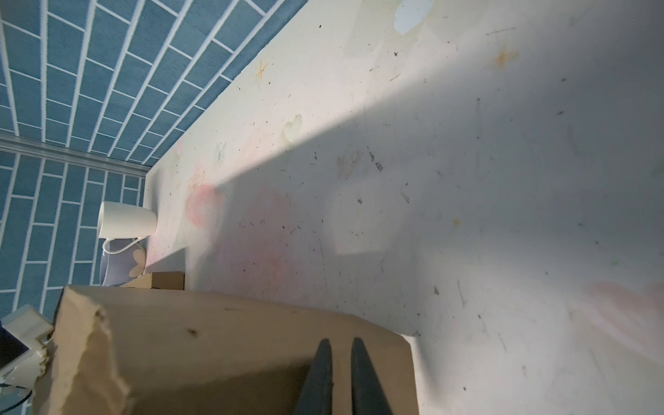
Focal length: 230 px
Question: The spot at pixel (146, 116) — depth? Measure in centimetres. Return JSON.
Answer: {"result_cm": 54.6}

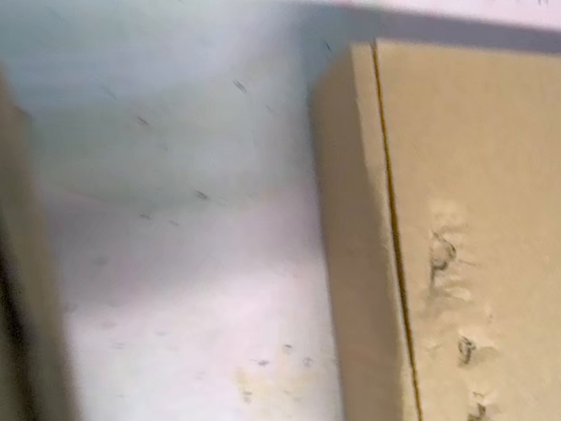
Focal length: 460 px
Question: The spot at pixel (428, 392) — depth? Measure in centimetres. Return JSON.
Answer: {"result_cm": 15.6}

